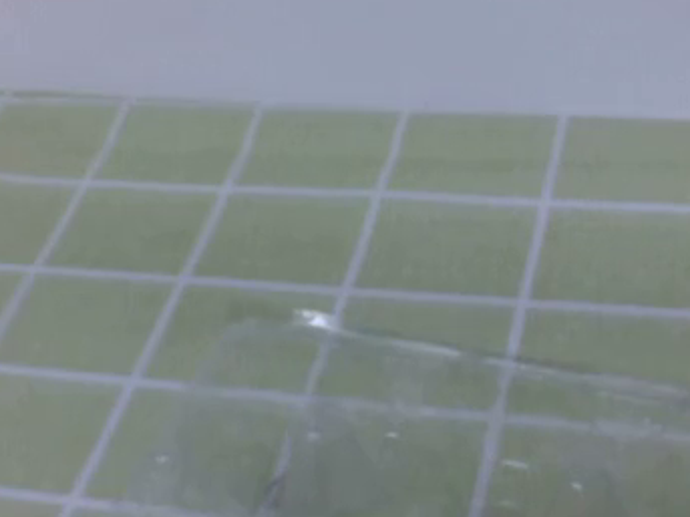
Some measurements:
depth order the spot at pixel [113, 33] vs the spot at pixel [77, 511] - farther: The spot at pixel [113, 33]
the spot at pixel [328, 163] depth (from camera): 38 cm
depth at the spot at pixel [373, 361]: 31 cm
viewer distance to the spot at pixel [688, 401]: 29 cm
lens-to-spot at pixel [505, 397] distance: 30 cm
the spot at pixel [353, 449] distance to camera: 29 cm
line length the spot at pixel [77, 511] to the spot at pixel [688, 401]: 15 cm
